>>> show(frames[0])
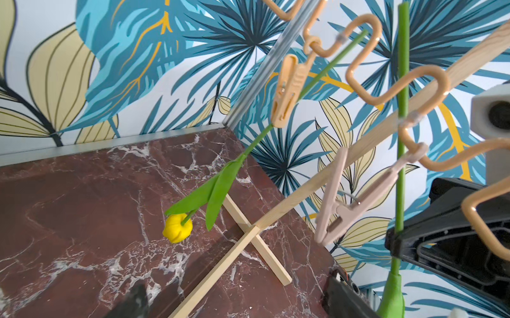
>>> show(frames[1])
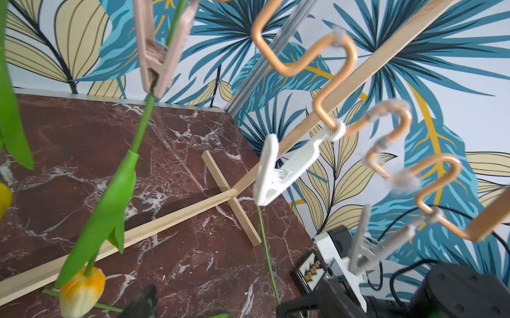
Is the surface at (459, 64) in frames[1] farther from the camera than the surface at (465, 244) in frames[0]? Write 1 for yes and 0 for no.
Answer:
1
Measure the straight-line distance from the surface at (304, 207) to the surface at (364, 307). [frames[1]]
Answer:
0.525 m
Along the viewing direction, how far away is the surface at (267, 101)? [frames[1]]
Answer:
0.833 m
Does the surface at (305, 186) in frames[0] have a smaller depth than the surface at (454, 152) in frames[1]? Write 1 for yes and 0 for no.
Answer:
1
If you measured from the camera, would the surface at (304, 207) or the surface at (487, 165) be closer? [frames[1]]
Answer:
the surface at (487, 165)
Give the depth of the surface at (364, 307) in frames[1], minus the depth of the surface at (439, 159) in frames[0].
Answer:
-0.308 m
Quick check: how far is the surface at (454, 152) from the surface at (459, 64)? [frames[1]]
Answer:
0.191 m
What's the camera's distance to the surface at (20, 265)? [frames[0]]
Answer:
0.238 m
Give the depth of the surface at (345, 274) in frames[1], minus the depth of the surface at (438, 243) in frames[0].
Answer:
0.102 m
